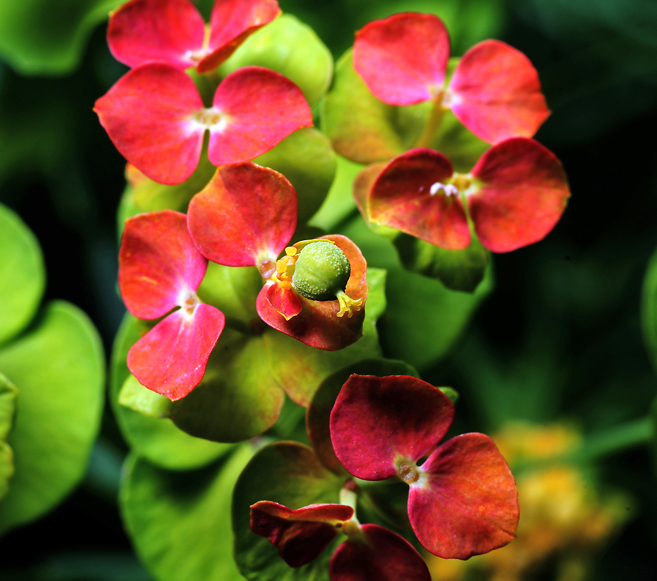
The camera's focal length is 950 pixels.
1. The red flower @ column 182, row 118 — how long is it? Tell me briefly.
Maybe 16 millimeters.
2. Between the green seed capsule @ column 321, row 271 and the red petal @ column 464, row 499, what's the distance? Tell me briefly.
Roughly 20 millimeters.
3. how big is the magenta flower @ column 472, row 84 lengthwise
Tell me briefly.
Probably 17 millimeters.
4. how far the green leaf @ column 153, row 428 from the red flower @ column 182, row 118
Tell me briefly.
roughly 28 millimeters
